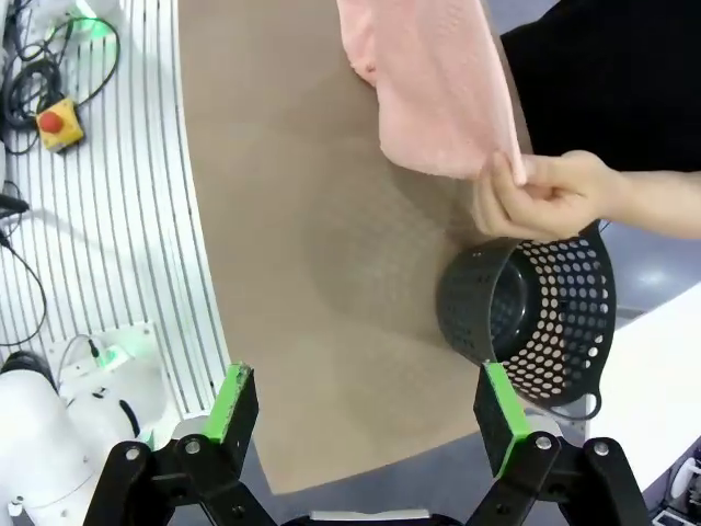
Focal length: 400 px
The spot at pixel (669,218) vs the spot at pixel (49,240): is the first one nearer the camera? yes
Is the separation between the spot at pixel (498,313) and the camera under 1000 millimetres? yes
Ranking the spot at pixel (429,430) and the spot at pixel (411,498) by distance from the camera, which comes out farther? the spot at pixel (411,498)
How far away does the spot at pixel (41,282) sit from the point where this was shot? 592 millimetres
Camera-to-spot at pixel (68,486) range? 290 millimetres
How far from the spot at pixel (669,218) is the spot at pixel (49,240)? 956 millimetres
